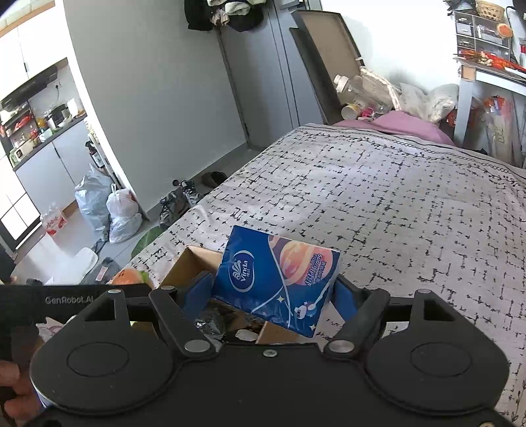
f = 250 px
Q: Quick check: width of the tissue pack at <277, 277>, in metres? Round it. Return JSON.
A: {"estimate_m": 0.04}
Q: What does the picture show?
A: A black gripper holds a blue and pink pack over a cardboard box in a home with a kitchen area.
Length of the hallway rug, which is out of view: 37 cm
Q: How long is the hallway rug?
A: 37 cm
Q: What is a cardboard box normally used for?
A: It is used for storing or carrying things.
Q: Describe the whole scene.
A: A black gripper holds a blue and pink pack above an open cardboard box on a bed or table with a black-and-white speckled cover. Behind it are a grey wall, a grey cabinet, and a chair with bags and a bottle near it. A kitchen area with white cupboards is visible on the left, with plastic bags on the floor.
